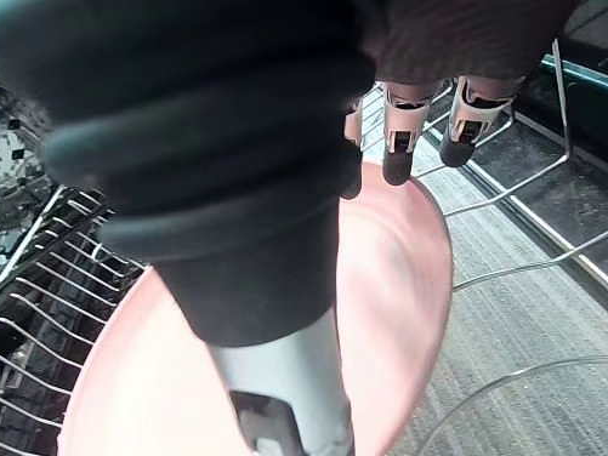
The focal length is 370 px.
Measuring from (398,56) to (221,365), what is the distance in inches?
3.01

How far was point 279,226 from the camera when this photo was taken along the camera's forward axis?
6.0 cm

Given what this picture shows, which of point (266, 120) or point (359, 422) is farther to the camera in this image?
point (359, 422)

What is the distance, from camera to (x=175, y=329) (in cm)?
23.6

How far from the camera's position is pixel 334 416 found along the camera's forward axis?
7.6 centimetres

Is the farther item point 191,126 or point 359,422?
point 359,422

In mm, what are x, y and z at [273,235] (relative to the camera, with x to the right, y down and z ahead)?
(-5, 1, 61)

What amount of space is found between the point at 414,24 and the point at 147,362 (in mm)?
215

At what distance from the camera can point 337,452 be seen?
0.254 ft

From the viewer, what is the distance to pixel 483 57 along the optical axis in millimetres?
88

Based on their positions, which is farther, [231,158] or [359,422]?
[359,422]

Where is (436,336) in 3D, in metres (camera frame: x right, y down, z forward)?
(0.034, 0.028, 0.091)

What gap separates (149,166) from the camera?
0.05 meters

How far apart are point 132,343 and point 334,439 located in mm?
170

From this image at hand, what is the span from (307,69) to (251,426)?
0.07 meters

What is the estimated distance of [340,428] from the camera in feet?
0.25

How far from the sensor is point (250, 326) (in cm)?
6.9

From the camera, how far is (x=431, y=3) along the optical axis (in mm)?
69

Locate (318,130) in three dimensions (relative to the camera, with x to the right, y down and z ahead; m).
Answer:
(0.002, -0.015, 0.058)

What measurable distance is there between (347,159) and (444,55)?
0.04m
